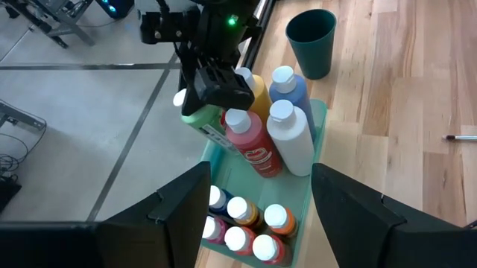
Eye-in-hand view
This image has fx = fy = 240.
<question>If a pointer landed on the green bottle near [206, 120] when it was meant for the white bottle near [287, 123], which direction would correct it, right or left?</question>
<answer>right</answer>
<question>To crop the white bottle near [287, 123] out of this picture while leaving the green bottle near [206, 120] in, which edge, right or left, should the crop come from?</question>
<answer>right</answer>
